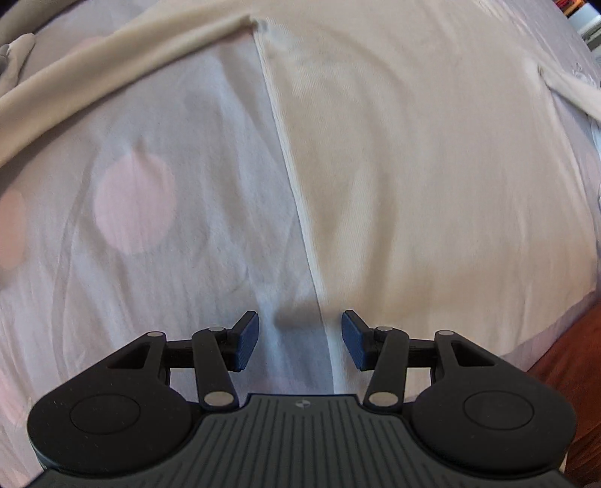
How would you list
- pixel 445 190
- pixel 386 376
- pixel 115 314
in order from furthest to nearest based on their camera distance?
pixel 445 190
pixel 115 314
pixel 386 376

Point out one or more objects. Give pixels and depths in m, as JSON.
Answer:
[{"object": "pale sheet", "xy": [158, 240], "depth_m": 0.167}]

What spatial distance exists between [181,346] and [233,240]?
0.301ft

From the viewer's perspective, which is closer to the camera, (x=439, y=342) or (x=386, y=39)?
(x=439, y=342)

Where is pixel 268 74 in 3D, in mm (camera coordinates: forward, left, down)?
(183, 26, -135)

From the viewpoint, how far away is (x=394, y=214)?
0.617ft

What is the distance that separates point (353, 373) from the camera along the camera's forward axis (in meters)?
0.178

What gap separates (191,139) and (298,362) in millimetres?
168

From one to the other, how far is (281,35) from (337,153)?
123 millimetres

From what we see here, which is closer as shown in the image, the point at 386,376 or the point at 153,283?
the point at 386,376

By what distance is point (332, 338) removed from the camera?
0.582 ft

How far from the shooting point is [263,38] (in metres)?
0.185

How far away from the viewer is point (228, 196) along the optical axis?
175 millimetres

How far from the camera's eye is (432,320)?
18.8cm

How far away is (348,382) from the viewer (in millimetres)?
178

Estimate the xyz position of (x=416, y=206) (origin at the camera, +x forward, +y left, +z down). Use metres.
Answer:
(0.191, -0.083, -0.032)

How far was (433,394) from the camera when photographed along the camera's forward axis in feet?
0.190
